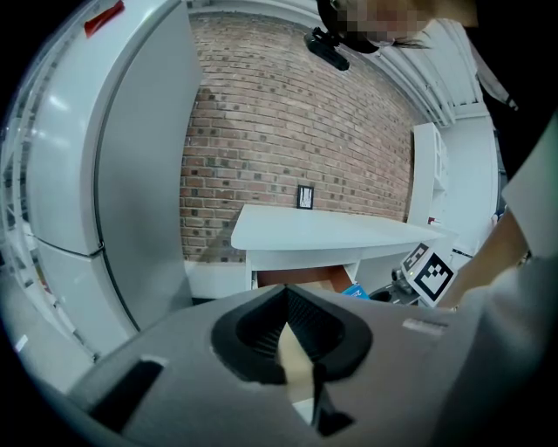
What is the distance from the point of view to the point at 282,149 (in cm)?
75.9

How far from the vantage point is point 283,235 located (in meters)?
0.27

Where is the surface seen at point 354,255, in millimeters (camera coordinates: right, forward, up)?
(204, 333, -98)

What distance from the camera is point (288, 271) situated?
384 millimetres

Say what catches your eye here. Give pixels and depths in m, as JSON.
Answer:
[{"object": "brick wall", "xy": [288, 132], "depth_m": 0.741}]

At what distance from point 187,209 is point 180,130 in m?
0.44

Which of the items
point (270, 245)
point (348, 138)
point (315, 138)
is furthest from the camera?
point (348, 138)

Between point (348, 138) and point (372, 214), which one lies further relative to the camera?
point (372, 214)

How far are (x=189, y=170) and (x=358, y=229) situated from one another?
2.903 feet

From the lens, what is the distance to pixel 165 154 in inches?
16.03

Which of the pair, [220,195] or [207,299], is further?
[207,299]

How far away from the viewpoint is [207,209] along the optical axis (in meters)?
0.72

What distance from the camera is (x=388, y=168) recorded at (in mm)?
1029

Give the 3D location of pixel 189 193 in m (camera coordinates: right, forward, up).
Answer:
(-0.533, 0.671, 0.155)

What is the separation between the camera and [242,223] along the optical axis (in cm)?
32.7

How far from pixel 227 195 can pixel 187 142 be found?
1.320 ft

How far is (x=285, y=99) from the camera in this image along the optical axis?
0.68 m

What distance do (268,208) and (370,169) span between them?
37.27 inches
